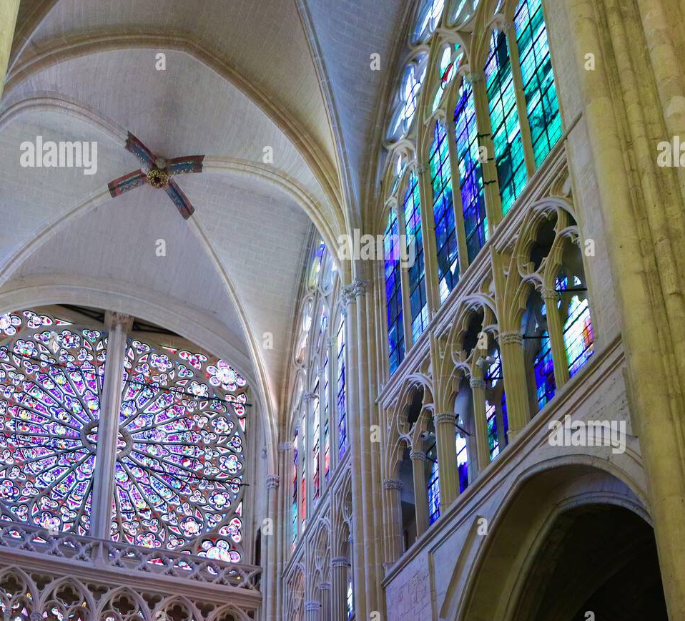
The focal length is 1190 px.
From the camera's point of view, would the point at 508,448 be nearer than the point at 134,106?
Yes

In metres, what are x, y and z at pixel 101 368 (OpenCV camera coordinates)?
(-4.51, 1.09, 22.45)

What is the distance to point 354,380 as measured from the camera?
622 inches

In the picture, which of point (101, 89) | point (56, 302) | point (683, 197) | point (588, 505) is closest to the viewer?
point (683, 197)

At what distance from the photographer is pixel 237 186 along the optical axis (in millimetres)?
20530

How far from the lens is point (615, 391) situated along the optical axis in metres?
9.39

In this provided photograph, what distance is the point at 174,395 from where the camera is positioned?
22737 millimetres

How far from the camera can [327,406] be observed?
59.7 ft

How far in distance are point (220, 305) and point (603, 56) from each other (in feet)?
44.9

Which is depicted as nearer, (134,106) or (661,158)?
(661,158)

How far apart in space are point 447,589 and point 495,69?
19.7 feet

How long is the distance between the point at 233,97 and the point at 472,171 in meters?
6.21

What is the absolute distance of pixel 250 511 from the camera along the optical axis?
21633 millimetres

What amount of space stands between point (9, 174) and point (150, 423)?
17.1ft

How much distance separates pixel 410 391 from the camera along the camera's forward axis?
14.4 metres

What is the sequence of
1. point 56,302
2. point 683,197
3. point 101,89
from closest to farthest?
point 683,197 < point 101,89 < point 56,302

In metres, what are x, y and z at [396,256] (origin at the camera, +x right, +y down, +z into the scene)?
(0.73, -0.73, 16.08)

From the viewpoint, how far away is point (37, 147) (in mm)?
20030

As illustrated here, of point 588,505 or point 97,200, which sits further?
point 97,200

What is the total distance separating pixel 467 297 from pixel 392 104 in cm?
517

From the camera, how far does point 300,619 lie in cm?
1852

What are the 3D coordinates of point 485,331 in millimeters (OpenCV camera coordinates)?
(1492, 220, 12378)

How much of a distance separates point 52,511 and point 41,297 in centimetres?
433
